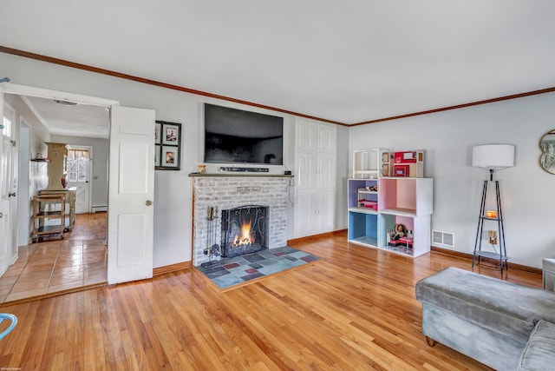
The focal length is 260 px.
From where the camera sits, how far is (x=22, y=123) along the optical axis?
4.20 meters

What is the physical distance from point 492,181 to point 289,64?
345cm

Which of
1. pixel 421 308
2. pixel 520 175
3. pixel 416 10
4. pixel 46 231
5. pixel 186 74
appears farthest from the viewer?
pixel 46 231

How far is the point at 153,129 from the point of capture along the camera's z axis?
3141 millimetres

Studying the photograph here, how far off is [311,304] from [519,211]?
3.35 metres

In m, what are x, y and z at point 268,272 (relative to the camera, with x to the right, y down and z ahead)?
(-0.12, 1.14, 3.44)

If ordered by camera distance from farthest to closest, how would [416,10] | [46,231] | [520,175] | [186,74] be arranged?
[46,231]
[520,175]
[186,74]
[416,10]

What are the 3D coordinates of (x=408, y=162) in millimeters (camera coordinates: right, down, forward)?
(2282, -409, 4566)

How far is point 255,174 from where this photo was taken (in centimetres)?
423

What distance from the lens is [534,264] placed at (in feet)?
11.7

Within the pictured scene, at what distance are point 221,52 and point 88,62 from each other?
1.46 metres

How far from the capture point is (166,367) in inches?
68.9

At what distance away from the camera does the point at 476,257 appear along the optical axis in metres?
4.09

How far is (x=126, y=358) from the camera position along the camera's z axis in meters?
1.83

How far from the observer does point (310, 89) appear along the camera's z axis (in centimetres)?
355

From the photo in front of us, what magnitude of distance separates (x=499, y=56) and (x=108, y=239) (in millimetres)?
4475

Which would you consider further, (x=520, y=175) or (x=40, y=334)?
(x=520, y=175)

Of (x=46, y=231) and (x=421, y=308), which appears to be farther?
(x=46, y=231)

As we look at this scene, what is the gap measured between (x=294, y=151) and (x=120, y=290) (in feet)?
11.1

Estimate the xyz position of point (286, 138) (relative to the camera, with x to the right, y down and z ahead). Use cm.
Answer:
(17, -86, 478)

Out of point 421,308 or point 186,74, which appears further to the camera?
point 186,74

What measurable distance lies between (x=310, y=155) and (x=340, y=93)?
65.9 inches

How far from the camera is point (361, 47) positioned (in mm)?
2377
